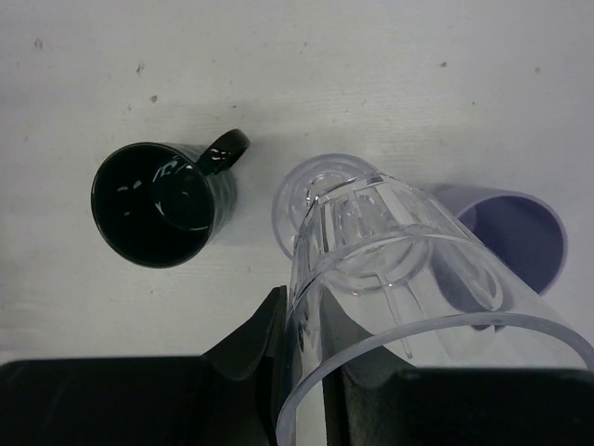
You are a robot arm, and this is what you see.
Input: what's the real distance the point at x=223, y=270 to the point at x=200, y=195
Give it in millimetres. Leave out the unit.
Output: 76
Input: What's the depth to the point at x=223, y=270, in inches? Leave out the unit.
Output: 13.9
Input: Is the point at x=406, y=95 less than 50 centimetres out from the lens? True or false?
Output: True
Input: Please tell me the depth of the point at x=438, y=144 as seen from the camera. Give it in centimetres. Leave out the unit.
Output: 31.2
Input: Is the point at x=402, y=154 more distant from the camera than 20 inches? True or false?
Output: False
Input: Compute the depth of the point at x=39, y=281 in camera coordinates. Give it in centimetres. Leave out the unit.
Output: 36.5
